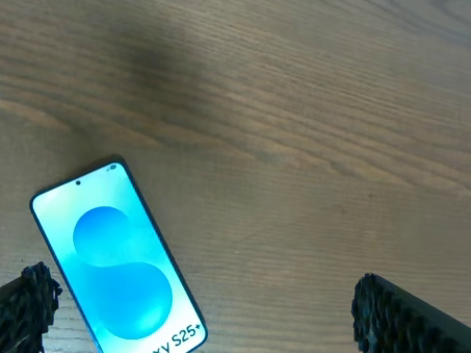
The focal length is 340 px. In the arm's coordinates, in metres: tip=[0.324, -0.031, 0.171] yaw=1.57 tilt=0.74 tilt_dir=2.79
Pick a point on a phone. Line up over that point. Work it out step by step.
Phone: pixel (94, 219)
Going straight down, the gripper lands at: (135, 268)
Error right in the picture ~ -0.032 m
Error up in the picture ~ 0.036 m
Picture right, in the arm's axes = (cos(yaw), sin(yaw)) = (cos(1.57), sin(1.57)) = (0.001, 1.000)
Picture up, in the arm's axes = (-sin(yaw), cos(yaw)) = (-1.000, 0.001)
Move = error right * picture right + error up * picture up = -0.032 * (0.001, 1.000) + 0.036 * (-1.000, 0.001) = (-0.036, -0.032) m
Goal = tip + move = (0.324, -0.031) + (-0.036, -0.032) = (0.288, -0.063) m
Distance to move = sqrt((-0.036)**2 + (-0.032)**2) = 0.048 m
Lined up before moving (within 0.02 m)? 0.048 >= 0.02, so no
